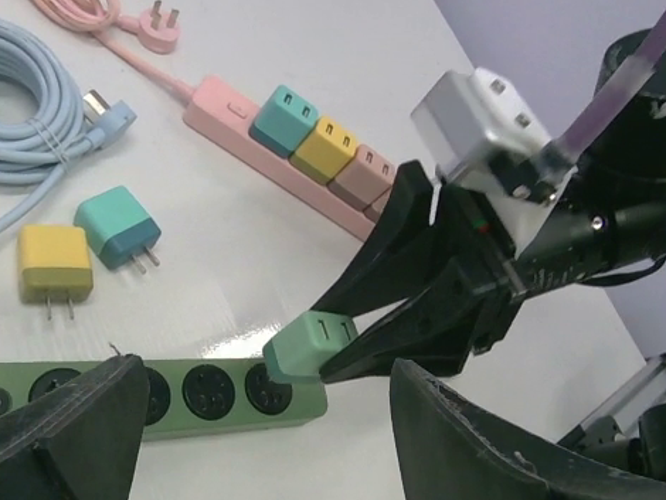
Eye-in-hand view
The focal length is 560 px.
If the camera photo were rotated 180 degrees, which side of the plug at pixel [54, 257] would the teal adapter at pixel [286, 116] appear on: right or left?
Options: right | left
left
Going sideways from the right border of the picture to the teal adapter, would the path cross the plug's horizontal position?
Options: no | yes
no
